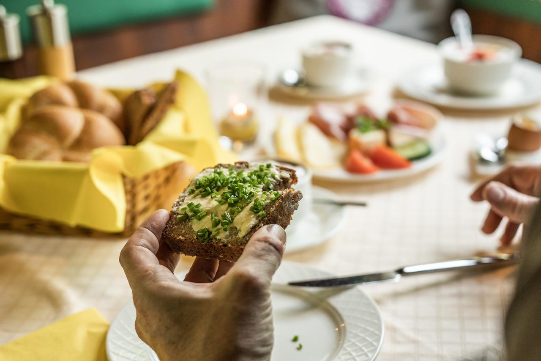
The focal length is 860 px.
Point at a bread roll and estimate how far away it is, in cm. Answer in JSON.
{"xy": [63, 134], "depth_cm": 88.1}
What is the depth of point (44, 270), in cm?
82.1
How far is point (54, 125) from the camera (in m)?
0.880
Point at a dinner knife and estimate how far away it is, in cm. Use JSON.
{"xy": [413, 271], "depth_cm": 78.0}
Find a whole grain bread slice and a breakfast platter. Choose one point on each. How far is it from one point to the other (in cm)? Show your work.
Whole grain bread slice: pixel (234, 242), depth ≈ 63.9 cm
Breakfast platter: pixel (362, 142), depth ≈ 100.7 cm
Offset in the image plane ≈ 16.2 cm
Depth offset = 100.7 - 63.9 = 36.8 cm
Total distance = √(offset in the image plane² + depth offset²) = √(16.2² + 36.8²) = 40.2 cm
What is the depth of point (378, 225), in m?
0.888
